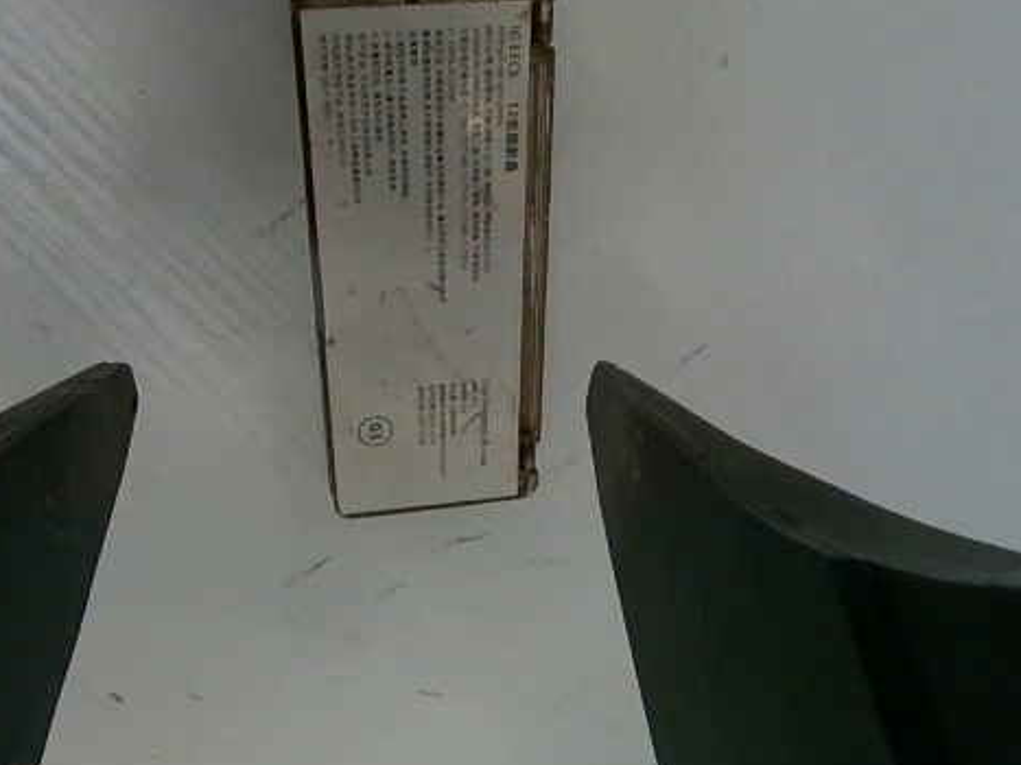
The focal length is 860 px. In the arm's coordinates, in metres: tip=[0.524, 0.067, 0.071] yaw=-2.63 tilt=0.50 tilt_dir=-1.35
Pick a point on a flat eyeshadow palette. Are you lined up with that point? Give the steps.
Flat eyeshadow palette: pixel (429, 243)
Where the gripper would land: (338, 287)
Offset right in the picture: about 0.019 m
Offset up in the picture: about 0.010 m
Picture right, in the arm's axes = (cos(yaw), sin(yaw)) = (cos(-2.63), sin(-2.63)) = (-0.872, -0.490)
Picture up, in the arm's axes = (-sin(yaw), cos(yaw)) = (0.490, -0.872)
Move = offset right * picture right + offset up * picture up = 0.019 * (-0.872, -0.490) + 0.010 * (0.490, -0.872) = (-0.012, -0.018) m
Goal = tip + move = (0.524, 0.067) + (-0.012, -0.018) = (0.512, 0.049) m
Length of the move = sqrt((-0.012)^2 + (-0.018)^2) = 0.022 m
Lined up (within 0.02 m)? 0.022 >= 0.02, so no
